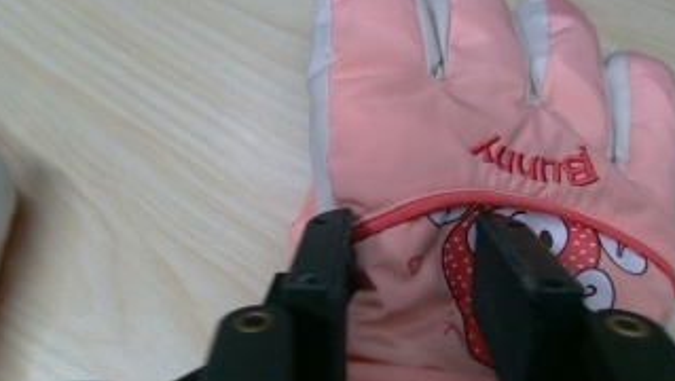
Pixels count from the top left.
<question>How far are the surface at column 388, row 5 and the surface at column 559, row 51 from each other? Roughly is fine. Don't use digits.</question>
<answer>Five centimetres.</answer>
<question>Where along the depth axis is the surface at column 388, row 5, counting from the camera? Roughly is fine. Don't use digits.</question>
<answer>Twelve centimetres.</answer>
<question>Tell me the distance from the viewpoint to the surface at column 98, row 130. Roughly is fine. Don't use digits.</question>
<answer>Seventeen centimetres.</answer>
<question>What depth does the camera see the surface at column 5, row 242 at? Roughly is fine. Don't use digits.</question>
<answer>Sixteen centimetres.</answer>
